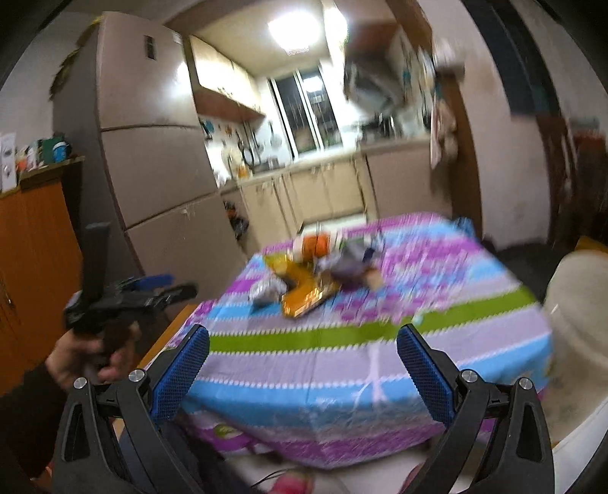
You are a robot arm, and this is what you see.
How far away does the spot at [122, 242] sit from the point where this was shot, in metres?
0.508

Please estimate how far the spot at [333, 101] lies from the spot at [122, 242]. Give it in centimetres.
327.5

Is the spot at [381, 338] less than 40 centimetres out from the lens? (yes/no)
Yes

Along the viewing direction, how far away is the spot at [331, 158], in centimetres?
268.5

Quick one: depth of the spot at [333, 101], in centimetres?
274.3

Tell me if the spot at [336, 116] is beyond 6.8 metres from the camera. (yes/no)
No

